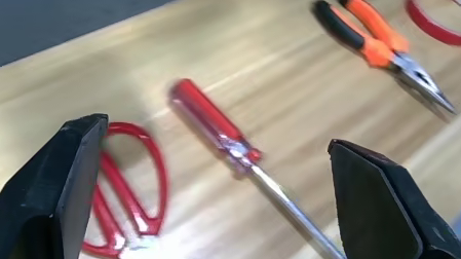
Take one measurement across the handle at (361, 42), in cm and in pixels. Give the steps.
True size ≈ 8.9 cm
Edges: (313, 8), (390, 63)
Size in pixels = √((390 − 313)² + (63 − 8)²) = 95 px
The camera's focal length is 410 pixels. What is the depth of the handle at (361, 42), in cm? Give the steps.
Depth = focal length × true size / size in pixels = 410 × 8.9 / 95 = 38.4 cm
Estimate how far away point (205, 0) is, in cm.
38.9
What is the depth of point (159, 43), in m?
0.355
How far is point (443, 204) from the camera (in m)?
0.287
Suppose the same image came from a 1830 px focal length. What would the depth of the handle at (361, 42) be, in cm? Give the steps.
Depth = focal length × true size / size in pixels = 1830 × 8.9 / 95 = 171.4 cm
